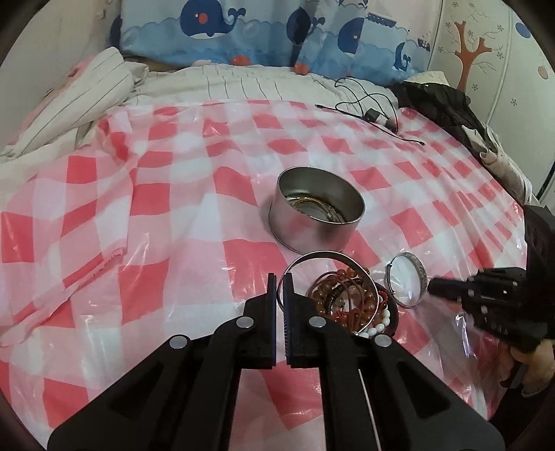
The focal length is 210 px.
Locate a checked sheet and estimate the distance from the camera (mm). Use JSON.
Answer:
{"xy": [139, 243], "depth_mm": 169}

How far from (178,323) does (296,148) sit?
0.318m

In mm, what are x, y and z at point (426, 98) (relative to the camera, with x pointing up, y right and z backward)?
(507, 601, -576)

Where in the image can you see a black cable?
(368, 111)

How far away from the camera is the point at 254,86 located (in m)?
0.587

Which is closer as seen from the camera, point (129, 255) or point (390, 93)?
point (129, 255)

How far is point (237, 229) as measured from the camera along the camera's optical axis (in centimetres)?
20.0

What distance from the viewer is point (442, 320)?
0.166 m

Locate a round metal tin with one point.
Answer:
[316, 216]

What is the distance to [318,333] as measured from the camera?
0.240ft

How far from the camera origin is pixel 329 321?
7.9 cm

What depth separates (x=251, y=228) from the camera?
213 mm

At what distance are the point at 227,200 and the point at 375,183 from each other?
0.764ft

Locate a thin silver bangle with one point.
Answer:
(330, 255)

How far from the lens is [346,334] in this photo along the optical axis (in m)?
0.071

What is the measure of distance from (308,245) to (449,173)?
50.7 centimetres

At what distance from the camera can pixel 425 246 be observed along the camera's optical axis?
23.5 cm

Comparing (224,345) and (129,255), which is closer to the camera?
(224,345)

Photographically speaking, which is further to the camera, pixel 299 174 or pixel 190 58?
pixel 190 58

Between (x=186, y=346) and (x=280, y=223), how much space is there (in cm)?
16.1

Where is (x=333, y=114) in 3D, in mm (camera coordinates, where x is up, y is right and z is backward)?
(307, 157, -515)
